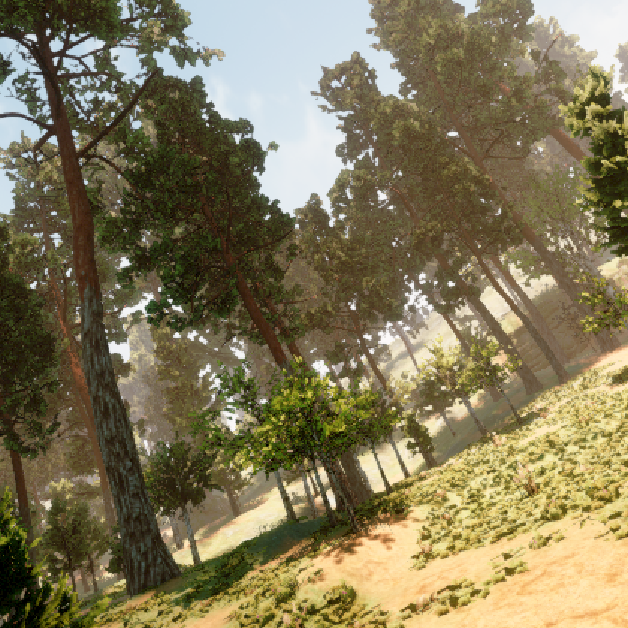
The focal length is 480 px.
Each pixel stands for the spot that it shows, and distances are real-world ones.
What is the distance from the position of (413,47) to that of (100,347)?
41910 mm

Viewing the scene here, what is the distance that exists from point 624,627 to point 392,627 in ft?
14.6

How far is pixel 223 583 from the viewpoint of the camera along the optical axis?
16.8 m

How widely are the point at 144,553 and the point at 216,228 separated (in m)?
16.3

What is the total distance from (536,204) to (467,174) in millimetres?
10848

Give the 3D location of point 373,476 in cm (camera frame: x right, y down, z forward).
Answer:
(551, 1475, 4652)

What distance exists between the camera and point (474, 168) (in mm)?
39174

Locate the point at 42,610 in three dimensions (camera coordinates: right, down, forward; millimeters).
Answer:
(-4255, 4584, 8086)

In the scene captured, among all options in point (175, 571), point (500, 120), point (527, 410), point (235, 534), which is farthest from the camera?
point (500, 120)

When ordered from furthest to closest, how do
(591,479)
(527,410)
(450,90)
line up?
1. (450,90)
2. (527,410)
3. (591,479)

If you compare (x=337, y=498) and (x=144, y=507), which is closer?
(x=144, y=507)

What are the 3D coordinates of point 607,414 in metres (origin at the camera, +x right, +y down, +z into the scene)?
(9.82, 3.26, 16.46)

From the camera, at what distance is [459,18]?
44.2 m

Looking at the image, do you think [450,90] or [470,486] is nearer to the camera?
[470,486]

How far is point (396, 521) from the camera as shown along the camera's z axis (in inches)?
622

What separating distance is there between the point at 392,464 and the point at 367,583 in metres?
36.9

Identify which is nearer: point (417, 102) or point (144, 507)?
point (144, 507)

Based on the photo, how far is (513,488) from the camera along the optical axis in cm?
1551

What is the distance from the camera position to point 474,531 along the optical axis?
1359 centimetres

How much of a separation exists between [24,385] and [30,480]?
40.8 meters

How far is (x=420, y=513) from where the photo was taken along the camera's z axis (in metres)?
15.9

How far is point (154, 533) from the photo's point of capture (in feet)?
67.0

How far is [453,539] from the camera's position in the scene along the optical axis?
1374cm
